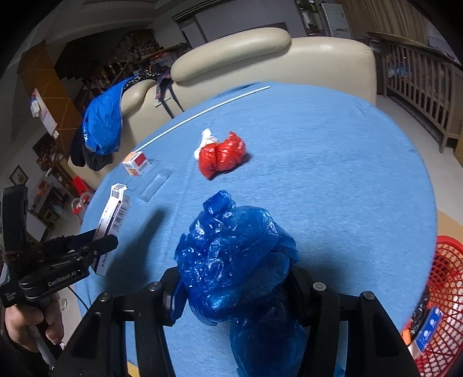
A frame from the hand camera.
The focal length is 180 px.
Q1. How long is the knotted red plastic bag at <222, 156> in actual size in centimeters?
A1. ~8.1 centimeters

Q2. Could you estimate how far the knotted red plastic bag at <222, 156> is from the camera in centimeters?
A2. ~26.7 centimeters

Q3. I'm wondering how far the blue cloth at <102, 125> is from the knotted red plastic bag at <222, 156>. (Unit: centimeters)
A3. ~89.6 centimeters

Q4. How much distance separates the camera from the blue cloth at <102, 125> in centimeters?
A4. ~69.9 centimeters

